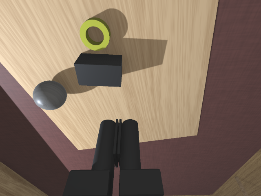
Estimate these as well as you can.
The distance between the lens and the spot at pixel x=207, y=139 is 0.490m.
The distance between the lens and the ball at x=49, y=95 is 0.283m.
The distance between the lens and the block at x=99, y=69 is 0.255m.
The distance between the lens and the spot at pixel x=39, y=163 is 0.600m.
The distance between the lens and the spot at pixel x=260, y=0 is 0.229m.
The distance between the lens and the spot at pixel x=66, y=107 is 0.384m.
